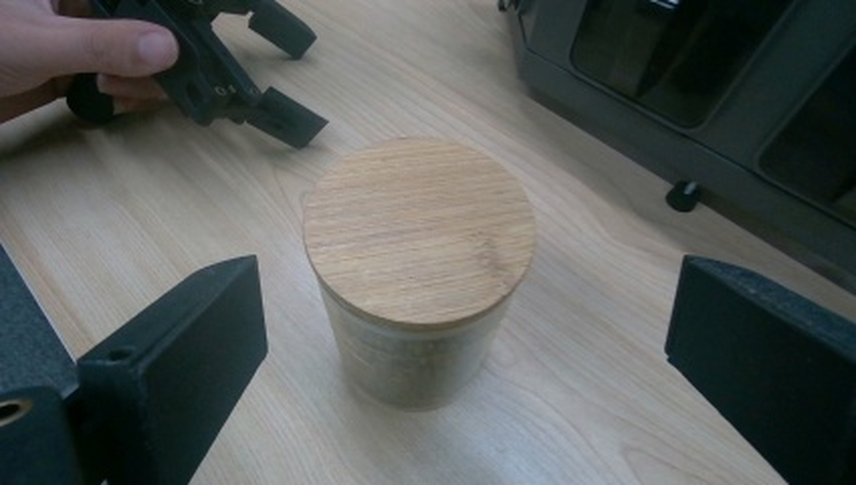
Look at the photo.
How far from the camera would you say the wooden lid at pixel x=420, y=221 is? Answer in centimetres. around 11.7 centimetres
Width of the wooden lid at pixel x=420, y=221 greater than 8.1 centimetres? no
